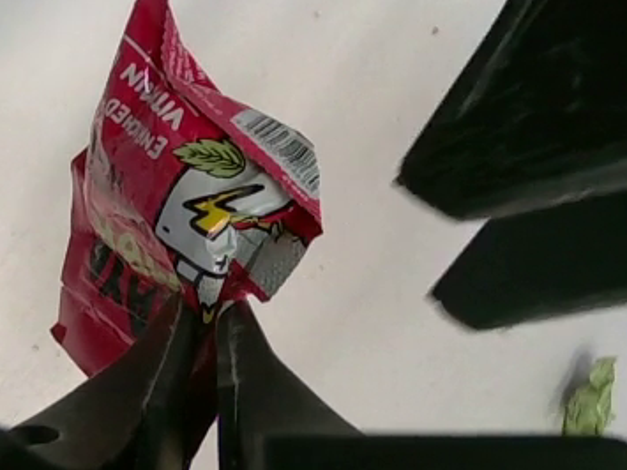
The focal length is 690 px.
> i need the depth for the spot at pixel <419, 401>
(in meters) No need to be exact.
About 0.50 meters.
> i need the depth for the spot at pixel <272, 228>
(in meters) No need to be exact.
About 0.13 meters.
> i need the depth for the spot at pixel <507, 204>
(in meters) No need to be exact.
About 0.10 meters.
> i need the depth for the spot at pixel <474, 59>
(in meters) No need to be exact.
About 0.11 meters.
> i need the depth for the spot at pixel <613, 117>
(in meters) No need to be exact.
About 0.10 meters.
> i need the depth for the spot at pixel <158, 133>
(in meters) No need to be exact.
About 0.13 meters.
